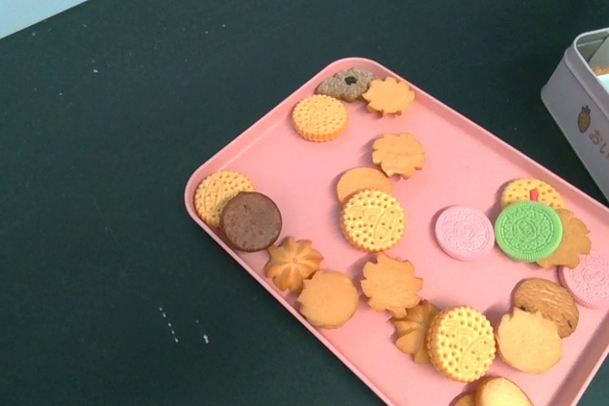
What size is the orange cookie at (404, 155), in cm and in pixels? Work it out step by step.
True size ≈ 4.1 cm
Endpoints: (372, 155), (424, 155)
Apparent size = 424 − 372 = 52 px
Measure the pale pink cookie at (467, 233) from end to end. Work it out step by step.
True size ≈ 4.4 cm
Endpoints: (435, 233), (494, 233)
Apparent size = 494 − 435 = 59 px
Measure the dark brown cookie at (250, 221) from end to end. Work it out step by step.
True size ≈ 4.3 cm
Endpoints: (220, 221), (281, 221)
Apparent size = 281 − 220 = 61 px
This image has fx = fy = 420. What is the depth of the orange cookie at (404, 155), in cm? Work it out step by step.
Distance from the camera = focal length × true size / apparent size = 420 × 4.1 / 52 = 33.1 cm
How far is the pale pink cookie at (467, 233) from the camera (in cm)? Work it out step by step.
Distance from the camera = focal length × true size / apparent size = 420 × 4.4 / 59 = 31.3 cm
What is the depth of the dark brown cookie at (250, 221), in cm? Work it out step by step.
Distance from the camera = focal length × true size / apparent size = 420 × 4.3 / 61 = 29.6 cm
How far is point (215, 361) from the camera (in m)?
0.281
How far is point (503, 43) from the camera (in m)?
0.410
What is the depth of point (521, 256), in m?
0.296
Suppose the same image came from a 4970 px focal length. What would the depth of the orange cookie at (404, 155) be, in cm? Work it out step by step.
Distance from the camera = focal length × true size / apparent size = 4970 × 4.1 / 52 = 391.9 cm
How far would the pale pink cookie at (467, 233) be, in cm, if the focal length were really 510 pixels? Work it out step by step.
Distance from the camera = focal length × true size / apparent size = 510 × 4.4 / 59 = 38.0 cm
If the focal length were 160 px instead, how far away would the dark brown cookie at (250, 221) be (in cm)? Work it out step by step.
Distance from the camera = focal length × true size / apparent size = 160 × 4.3 / 61 = 11.3 cm
